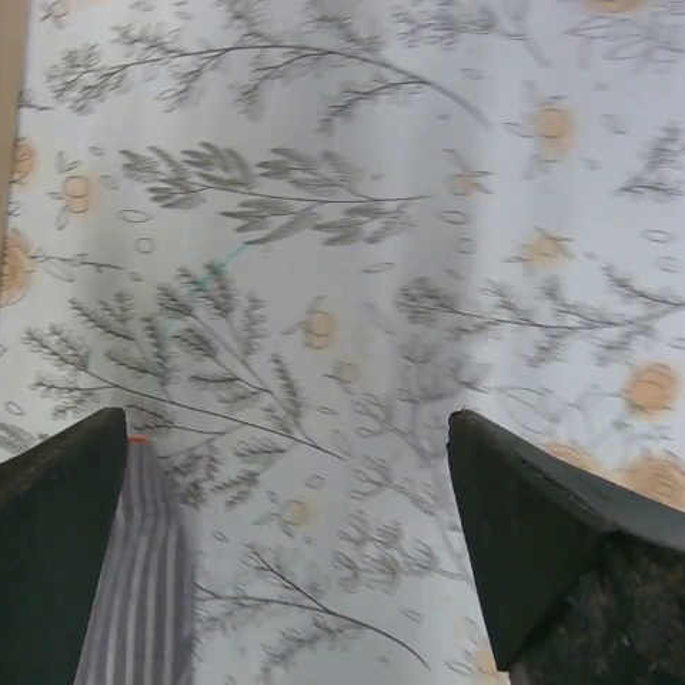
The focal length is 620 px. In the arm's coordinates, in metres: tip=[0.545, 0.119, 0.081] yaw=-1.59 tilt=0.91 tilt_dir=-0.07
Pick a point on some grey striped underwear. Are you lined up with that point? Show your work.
Grey striped underwear: at (137, 648)
Going straight down, the gripper lands at: (275, 401)
Error right in the image: about -0.051 m
Error up in the image: about -0.091 m
Image right, in the arm's axes = (cos(yaw), sin(yaw)) = (cos(-1.59), sin(-1.59)) = (-0.019, -1.000)
Image up, in the arm's axes = (-sin(yaw), cos(yaw)) = (1.000, -0.019)
Move = error right * image right + error up * image up = -0.051 * (-0.019, -1.000) + (-0.091) * (1.000, -0.019) = (-0.090, 0.053) m
Goal = tip + move = (0.545, 0.119) + (-0.090, 0.053) = (0.455, 0.172) m
Distance to move = sqrt((-0.090)^2 + 0.053^2) = 0.104 m
Lined up (within 0.02 m)? 0.104 >= 0.02, so no
